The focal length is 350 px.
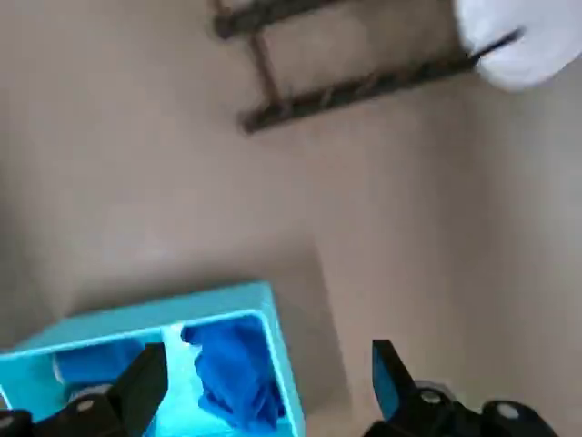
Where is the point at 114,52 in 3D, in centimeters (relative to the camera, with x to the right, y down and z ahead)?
(-20.6, -19.4, 40.4)

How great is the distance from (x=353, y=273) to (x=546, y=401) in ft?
1.07

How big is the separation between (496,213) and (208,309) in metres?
0.36

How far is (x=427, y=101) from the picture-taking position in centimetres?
40.0

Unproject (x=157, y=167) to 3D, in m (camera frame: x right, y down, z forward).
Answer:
(-0.166, -0.065, 0.432)

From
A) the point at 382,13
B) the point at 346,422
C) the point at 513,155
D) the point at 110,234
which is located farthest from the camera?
the point at 346,422

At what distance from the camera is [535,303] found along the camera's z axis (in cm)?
44.9

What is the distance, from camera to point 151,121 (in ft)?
1.38

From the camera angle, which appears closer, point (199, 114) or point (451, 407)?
point (451, 407)

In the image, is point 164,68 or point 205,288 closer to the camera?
point 164,68

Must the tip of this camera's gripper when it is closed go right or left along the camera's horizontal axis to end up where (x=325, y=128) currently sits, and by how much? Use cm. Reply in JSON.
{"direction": "right", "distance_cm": 4.7}

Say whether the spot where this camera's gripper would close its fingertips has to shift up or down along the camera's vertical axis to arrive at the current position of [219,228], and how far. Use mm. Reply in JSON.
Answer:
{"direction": "up", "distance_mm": 45}

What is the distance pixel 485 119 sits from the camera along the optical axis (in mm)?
401

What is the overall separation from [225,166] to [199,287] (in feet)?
0.54

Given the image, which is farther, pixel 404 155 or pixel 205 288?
pixel 205 288

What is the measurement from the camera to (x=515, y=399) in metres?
0.48

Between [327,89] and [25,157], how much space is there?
15.11 inches

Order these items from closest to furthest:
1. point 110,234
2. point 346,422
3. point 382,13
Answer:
point 382,13
point 110,234
point 346,422

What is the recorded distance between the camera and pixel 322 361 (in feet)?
1.58

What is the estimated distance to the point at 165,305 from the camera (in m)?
0.44

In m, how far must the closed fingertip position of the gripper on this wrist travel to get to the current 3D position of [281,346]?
0.29

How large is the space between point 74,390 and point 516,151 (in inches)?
24.91

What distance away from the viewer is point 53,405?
0.45 meters

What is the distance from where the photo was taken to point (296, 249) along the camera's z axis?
0.45 meters

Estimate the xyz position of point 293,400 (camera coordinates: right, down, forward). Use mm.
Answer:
(1, 220, 429)

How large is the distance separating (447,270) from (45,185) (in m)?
0.52

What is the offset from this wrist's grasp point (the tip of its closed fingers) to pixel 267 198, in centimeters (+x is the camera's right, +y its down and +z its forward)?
(-2.2, -8.2, 27.9)
